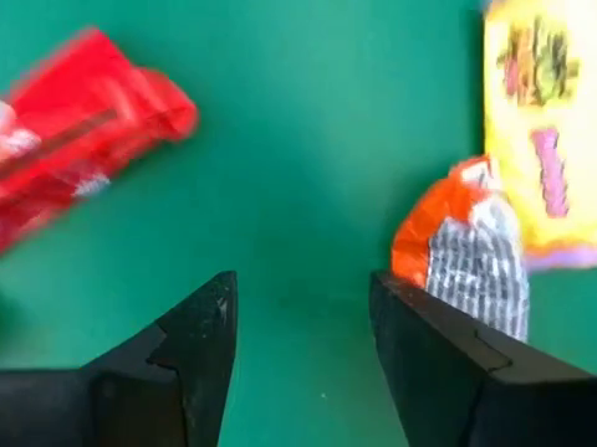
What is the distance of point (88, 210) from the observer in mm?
113

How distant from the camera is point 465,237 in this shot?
106 millimetres

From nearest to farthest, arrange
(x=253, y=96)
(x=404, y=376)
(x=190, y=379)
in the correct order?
(x=190, y=379), (x=404, y=376), (x=253, y=96)

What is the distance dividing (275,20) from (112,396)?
10.3 cm

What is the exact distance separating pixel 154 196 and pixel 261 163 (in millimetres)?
33

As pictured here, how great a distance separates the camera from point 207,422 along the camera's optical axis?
7.3cm

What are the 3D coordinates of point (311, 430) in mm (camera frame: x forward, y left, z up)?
(126, -4, -65)

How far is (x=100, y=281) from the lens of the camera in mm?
116

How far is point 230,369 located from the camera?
3.58 inches

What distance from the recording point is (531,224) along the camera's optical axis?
4.63 inches

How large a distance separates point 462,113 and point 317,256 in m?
0.06

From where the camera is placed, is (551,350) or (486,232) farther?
(551,350)

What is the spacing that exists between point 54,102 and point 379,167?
0.09 m

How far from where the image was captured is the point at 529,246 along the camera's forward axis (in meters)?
0.12

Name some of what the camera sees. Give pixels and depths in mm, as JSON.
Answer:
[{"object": "orange-red packet", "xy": [467, 260], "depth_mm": 106}, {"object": "red packet", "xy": [34, 154], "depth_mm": 94}, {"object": "yellow packet", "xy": [573, 129], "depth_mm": 115}]

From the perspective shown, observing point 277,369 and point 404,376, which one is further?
point 277,369

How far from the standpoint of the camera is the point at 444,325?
0.243 ft

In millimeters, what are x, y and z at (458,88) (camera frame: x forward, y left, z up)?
(116, -45, 38)
